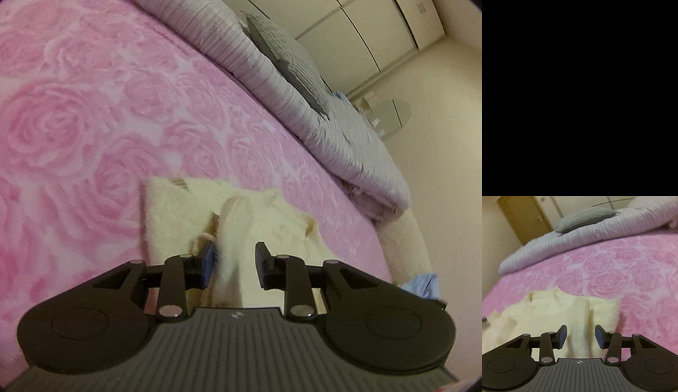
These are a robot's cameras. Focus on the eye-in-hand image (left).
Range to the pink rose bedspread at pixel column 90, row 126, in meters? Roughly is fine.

~0.19 m

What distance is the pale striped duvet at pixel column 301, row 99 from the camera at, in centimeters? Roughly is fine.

~67 cm

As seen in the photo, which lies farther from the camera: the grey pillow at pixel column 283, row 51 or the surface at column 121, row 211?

The grey pillow at pixel column 283, row 51

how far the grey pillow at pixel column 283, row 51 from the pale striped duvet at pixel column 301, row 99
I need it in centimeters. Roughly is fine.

~18 cm

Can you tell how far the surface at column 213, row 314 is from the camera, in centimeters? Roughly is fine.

~6 cm

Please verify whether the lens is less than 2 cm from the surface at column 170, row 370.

Nope

